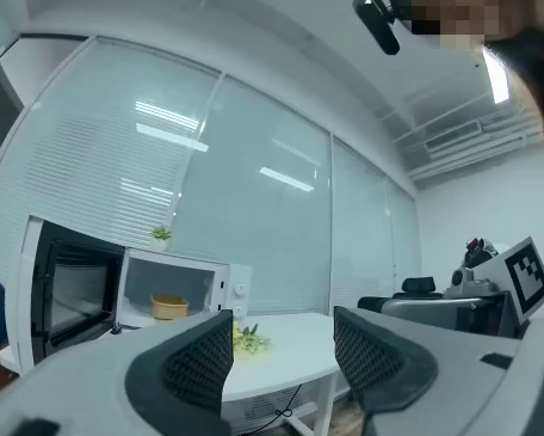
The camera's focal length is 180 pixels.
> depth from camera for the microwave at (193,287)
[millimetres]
about 754 mm
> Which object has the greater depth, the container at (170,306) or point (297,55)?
point (297,55)
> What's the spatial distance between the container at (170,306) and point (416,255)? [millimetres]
about 2989 mm
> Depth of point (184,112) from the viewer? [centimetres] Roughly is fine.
about 93 cm
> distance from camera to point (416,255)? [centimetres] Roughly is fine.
about 218 cm
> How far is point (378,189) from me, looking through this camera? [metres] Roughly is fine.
about 1.85 m
